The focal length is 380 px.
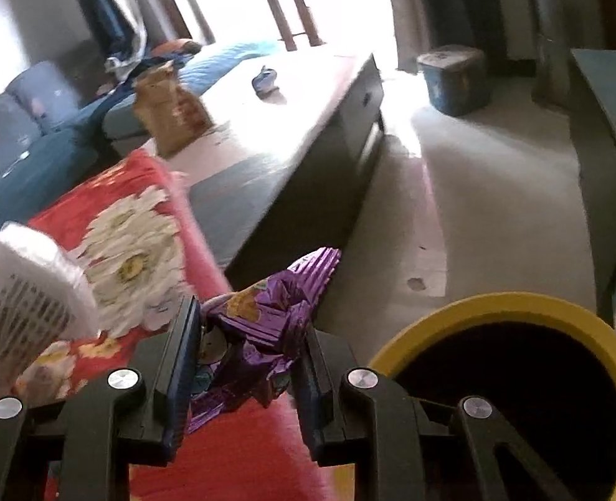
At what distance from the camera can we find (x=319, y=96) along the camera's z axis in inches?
41.34

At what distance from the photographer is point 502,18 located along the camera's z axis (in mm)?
1415

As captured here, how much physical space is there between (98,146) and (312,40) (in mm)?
1490

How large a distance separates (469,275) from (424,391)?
69.9cm

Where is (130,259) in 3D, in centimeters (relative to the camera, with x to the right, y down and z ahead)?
(-20.4, 1.3, 41.2)

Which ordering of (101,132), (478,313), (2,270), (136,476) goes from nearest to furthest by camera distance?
(2,270) → (136,476) → (478,313) → (101,132)

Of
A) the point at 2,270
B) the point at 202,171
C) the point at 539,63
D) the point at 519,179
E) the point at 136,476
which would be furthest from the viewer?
the point at 539,63

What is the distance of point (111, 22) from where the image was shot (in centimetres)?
202.9

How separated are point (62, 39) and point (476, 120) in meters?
3.241

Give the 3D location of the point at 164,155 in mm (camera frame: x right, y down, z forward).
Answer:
(-418, -278, 1047)

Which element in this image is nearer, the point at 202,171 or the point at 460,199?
the point at 202,171

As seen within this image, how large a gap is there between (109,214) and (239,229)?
0.229 meters

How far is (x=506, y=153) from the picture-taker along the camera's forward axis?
126.5cm

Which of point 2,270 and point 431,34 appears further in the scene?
point 431,34

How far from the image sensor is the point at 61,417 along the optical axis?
63 mm

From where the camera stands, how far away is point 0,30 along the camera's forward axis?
195.6 cm

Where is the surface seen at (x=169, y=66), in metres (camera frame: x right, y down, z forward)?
(-0.385, -0.529, 0.964)

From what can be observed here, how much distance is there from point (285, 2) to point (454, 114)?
1.325m

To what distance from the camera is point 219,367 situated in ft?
0.329

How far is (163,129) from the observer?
3.284ft

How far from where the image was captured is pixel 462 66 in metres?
1.389

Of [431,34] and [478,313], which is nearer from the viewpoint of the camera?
[478,313]

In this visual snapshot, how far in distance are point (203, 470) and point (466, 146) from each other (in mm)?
1455
